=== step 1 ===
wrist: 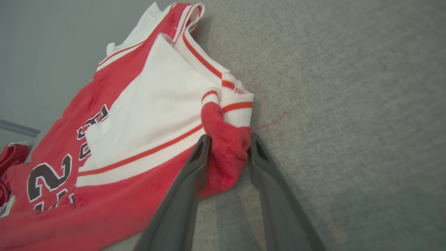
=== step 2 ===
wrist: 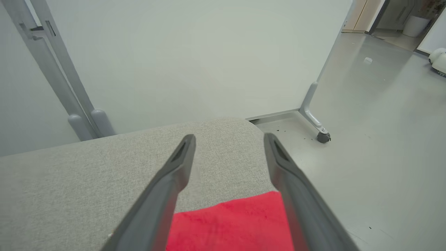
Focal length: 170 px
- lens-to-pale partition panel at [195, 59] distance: 57.0 centimeters
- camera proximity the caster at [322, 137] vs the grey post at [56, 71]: The grey post
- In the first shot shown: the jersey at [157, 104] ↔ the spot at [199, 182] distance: 8.1 centimeters
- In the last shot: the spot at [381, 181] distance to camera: 74.7 centimeters
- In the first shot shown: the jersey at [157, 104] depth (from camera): 13.5 centimeters
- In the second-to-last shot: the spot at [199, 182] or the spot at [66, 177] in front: The spot at [199, 182]
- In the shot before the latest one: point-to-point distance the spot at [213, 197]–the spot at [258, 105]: 6.1 centimeters
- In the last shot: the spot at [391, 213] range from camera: 63.7 centimeters
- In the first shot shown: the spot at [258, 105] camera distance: 10.5 centimeters
